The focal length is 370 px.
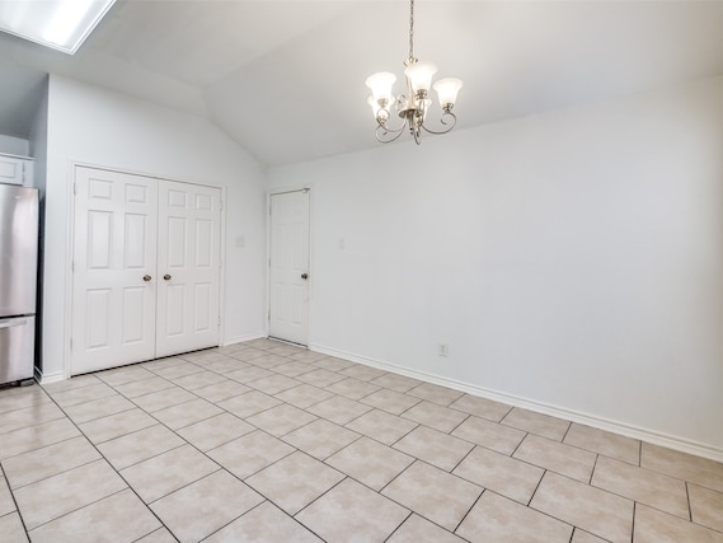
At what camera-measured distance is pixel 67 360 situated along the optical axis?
3.45 meters

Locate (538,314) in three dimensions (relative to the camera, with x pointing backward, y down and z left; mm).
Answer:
(-3005, 350, -1428)

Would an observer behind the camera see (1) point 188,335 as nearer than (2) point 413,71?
No

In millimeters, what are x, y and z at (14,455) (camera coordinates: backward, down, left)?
(-2147, 1110, 2092)

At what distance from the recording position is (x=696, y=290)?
2.41 m

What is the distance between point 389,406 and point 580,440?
136 cm

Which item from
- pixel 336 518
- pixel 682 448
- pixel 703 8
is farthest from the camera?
pixel 682 448

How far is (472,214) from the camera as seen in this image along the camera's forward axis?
3333mm

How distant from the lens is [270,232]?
16.9ft

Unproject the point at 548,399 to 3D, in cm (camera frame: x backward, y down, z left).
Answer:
(-296, 103, -149)

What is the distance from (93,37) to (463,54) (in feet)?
9.73

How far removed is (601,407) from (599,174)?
1706mm

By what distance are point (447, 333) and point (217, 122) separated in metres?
3.69

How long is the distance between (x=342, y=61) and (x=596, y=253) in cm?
249

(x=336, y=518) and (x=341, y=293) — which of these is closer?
(x=336, y=518)

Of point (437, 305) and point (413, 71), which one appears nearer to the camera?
point (413, 71)

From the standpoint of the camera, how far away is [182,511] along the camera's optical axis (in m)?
1.74

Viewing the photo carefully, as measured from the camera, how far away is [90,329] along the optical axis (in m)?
3.62

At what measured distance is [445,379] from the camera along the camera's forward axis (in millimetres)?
3513

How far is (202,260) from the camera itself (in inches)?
178

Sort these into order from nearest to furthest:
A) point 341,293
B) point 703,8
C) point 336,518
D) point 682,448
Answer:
point 336,518 < point 703,8 < point 682,448 < point 341,293

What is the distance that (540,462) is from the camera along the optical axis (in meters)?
2.26

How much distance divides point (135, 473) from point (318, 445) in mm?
1048
